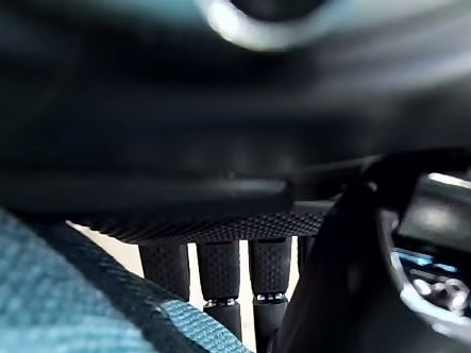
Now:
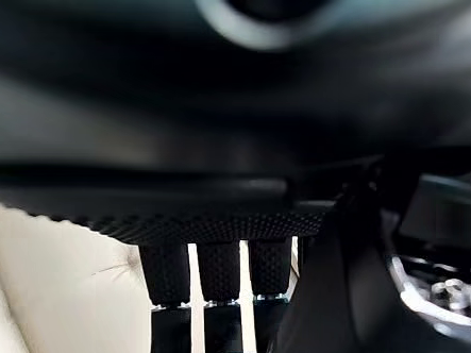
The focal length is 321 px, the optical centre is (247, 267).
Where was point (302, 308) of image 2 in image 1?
on the gripper
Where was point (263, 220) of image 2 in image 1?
on the gripper
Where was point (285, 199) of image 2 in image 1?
on the gripper
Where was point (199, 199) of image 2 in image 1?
on the gripper
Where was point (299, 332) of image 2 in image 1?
on the gripper
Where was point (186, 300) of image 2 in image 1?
on the gripper
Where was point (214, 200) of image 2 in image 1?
on the gripper
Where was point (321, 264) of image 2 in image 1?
on the gripper
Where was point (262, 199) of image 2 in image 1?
on the gripper
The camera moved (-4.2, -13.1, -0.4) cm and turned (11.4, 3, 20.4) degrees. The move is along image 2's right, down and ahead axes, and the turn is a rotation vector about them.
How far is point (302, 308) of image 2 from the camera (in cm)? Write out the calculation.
Match in image 1: it moves with the camera, so can't triangulate
Depth ~ 6.7 cm
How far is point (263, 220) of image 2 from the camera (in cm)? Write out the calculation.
Match in image 1: it moves with the camera, so can't triangulate
Depth ~ 7.8 cm
